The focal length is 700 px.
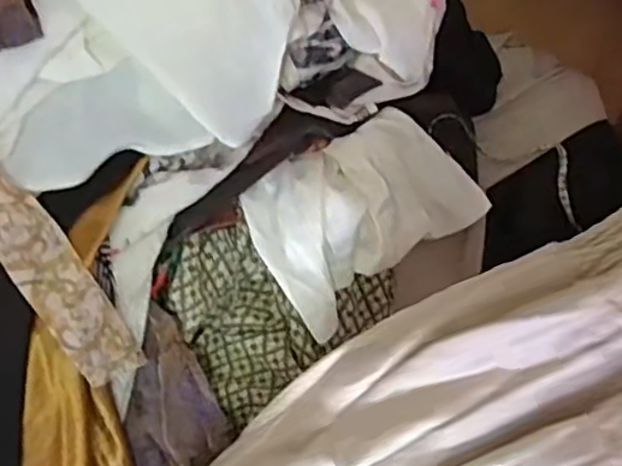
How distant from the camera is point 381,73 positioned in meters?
0.649

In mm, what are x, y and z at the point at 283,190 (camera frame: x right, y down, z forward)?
(-23, -36, 589)

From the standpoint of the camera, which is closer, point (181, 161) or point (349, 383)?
point (349, 383)

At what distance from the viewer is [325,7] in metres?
0.617

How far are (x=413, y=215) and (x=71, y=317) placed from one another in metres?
0.305

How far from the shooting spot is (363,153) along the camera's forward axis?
62.8 centimetres

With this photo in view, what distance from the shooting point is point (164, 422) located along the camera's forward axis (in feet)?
1.899

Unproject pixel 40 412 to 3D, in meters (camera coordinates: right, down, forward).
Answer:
(-0.207, 0.138, 0.542)

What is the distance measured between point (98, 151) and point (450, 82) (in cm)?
34.2

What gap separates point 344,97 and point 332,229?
0.417ft

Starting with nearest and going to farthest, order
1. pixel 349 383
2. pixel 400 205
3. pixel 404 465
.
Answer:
pixel 404 465
pixel 349 383
pixel 400 205

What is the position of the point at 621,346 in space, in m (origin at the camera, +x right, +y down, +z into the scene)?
(0.128, 0.047, 0.288)

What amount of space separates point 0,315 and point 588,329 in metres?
0.518

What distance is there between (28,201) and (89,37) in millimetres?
129

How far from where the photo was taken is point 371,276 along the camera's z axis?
624 millimetres

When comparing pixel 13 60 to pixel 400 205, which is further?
pixel 400 205

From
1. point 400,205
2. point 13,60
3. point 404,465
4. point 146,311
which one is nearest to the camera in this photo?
point 404,465

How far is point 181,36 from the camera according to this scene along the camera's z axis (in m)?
0.540

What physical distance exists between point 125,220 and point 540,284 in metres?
0.325

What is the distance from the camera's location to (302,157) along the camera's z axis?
1.997 ft

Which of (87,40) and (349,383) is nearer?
(349,383)

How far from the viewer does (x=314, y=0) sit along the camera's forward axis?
614mm

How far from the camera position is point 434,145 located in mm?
658
